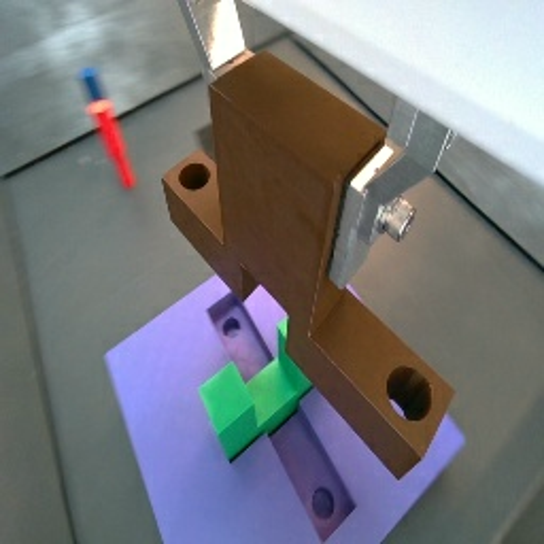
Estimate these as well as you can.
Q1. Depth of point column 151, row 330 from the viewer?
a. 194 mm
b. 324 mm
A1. b.

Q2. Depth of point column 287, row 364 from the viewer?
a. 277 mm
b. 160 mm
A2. a.

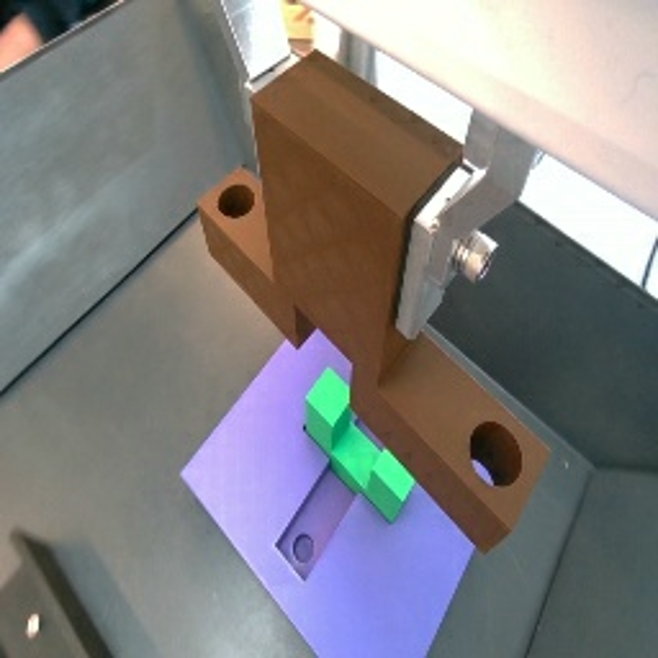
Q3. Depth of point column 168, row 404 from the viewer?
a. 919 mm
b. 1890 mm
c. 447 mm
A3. c.

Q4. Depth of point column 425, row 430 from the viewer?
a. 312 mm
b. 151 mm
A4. b.

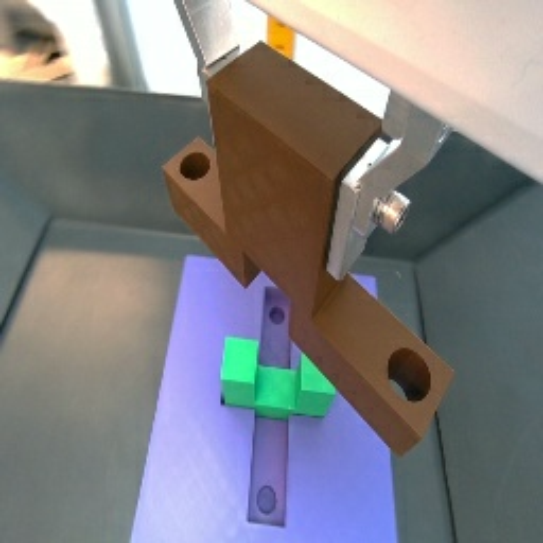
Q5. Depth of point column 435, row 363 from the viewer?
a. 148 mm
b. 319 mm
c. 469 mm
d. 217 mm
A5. a.

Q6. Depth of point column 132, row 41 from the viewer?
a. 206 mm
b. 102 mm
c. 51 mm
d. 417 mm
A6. d.

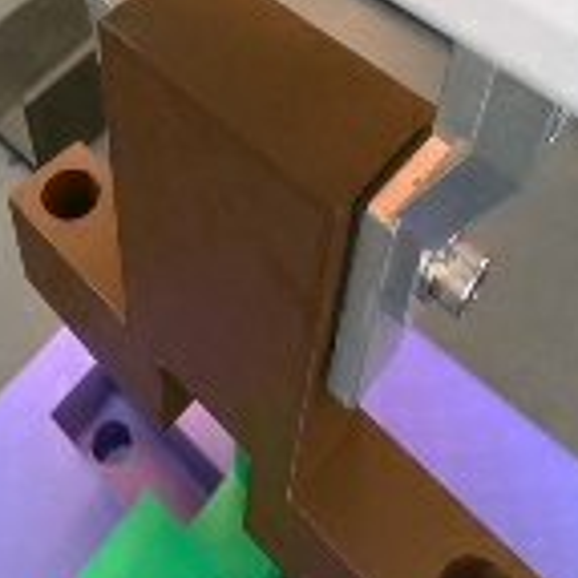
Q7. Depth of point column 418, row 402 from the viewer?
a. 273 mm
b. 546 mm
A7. a.

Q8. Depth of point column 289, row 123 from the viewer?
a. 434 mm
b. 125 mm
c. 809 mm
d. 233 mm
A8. b.

